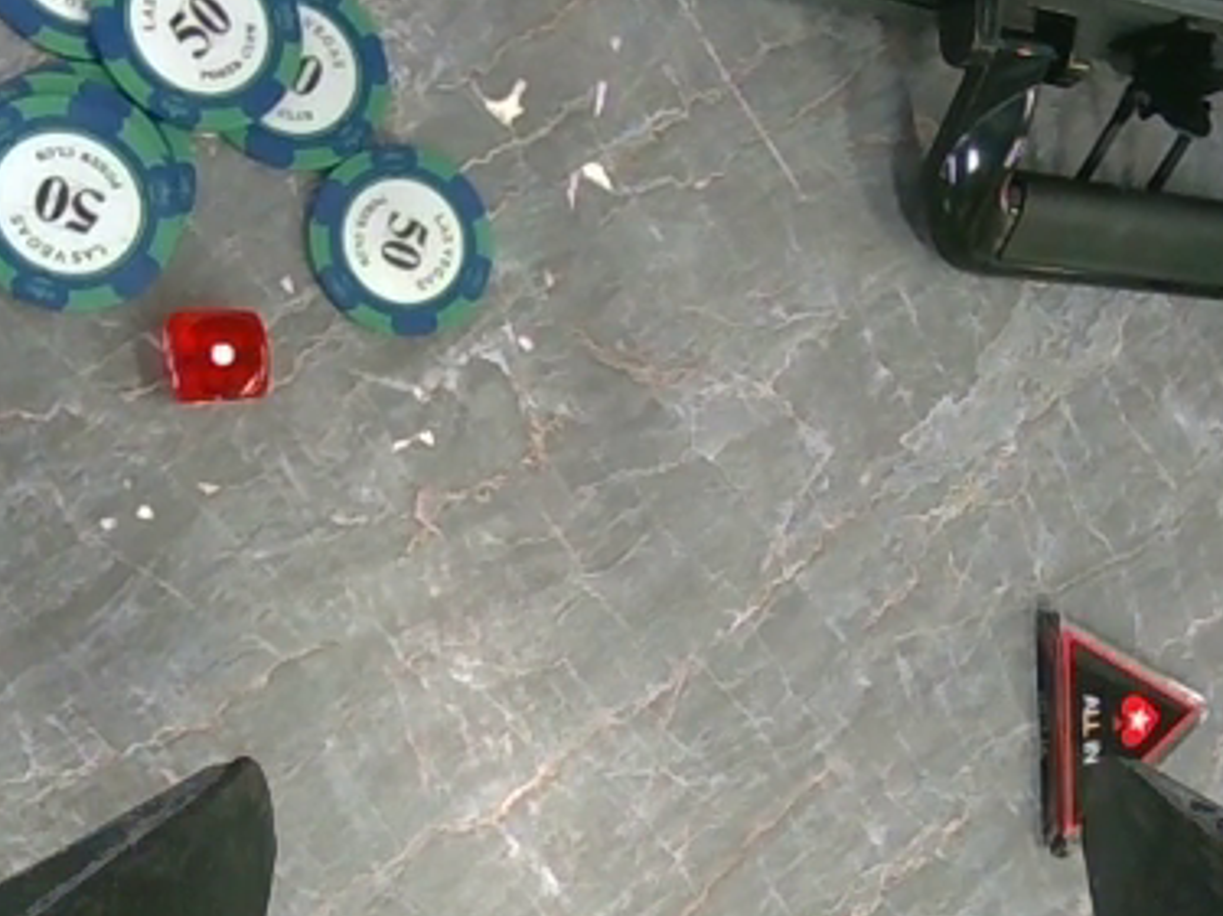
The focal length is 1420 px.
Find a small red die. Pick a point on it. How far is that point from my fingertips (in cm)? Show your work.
Where the fingertips would meet: at (676, 793), depth ≈ 14.9 cm
Small red die: at (216, 356), depth ≈ 27.2 cm
Ahead = object depth − fingertip depth = 27.2 − 14.9 = 12.3 cm
Right of the fingertips ≈ -9.0 cm
Down from the fingertips ≈ -6.9 cm
Straight-line distance = √(ahead² + right² + down²) = √(12.3² + (-9.0)² + (-6.9)²) = 16.7 cm
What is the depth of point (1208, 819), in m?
0.121
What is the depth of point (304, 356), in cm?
29.6
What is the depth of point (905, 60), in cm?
35.7
